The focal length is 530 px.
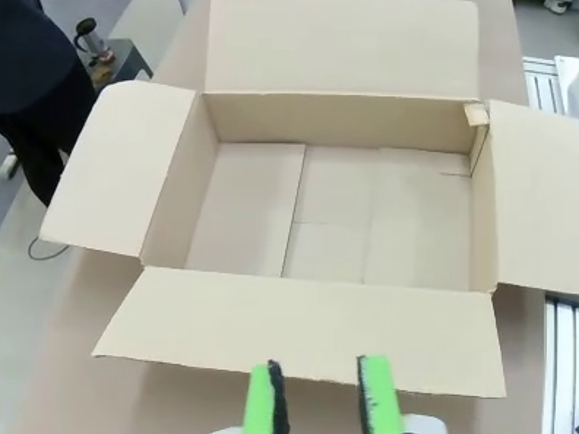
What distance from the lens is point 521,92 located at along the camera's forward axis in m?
0.730

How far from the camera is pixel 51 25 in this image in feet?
3.417

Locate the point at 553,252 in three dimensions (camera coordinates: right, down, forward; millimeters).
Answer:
(260, 32, 477)

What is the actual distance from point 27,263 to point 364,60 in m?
1.600

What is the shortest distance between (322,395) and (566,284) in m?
0.273

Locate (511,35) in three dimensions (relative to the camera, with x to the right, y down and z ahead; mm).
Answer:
(372, -308, 804)

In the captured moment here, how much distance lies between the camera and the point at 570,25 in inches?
82.47

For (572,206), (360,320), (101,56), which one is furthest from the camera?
(101,56)

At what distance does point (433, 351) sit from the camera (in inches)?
15.85

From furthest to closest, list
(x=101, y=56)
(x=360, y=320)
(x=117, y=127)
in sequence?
(x=101, y=56), (x=117, y=127), (x=360, y=320)

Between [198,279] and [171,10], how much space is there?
2355mm

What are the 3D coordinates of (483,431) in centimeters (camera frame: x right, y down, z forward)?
(20.0, 21.8, 48.6)

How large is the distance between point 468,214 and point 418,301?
21.0 centimetres

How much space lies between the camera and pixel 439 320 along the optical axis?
438mm

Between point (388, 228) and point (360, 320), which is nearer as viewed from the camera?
point (360, 320)

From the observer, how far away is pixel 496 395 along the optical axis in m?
0.358

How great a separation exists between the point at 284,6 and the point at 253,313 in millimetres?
393

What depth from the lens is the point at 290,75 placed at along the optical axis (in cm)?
64.1

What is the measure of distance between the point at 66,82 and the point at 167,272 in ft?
2.663

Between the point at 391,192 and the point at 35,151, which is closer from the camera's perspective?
the point at 391,192

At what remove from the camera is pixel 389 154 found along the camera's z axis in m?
0.692

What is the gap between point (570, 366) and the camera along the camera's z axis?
0.648m

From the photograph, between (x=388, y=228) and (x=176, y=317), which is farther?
(x=388, y=228)
